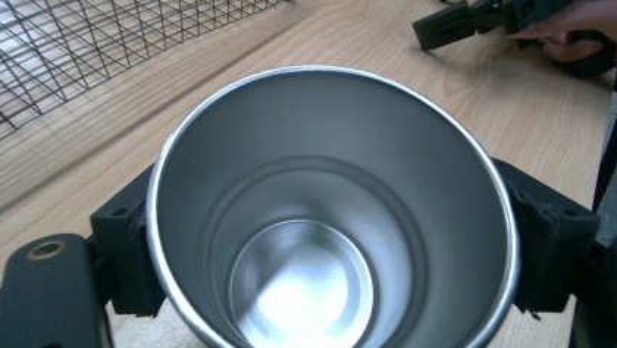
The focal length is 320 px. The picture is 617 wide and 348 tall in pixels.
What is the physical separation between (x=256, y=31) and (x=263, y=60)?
34mm

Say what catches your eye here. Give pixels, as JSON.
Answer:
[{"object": "shiny steel cup", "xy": [329, 212]}]

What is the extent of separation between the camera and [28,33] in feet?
0.672

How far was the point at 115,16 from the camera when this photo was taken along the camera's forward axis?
0.226 m

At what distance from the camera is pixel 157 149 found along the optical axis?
170 millimetres

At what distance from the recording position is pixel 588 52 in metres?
0.234

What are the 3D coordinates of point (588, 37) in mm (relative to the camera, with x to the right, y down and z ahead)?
(198, -97, 226)

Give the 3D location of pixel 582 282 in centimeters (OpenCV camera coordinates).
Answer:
(5.5, 2.2, 6.4)

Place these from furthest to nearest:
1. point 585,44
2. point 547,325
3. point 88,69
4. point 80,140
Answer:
point 585,44, point 88,69, point 80,140, point 547,325

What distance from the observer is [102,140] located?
0.169 meters

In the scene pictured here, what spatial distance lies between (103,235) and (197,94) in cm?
14.7

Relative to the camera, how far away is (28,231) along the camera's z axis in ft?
0.452

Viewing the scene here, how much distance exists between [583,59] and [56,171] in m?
0.353

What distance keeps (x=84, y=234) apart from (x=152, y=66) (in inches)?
4.55

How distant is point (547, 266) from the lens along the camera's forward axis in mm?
67

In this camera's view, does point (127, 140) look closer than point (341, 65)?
Yes

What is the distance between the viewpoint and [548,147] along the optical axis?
0.208 meters
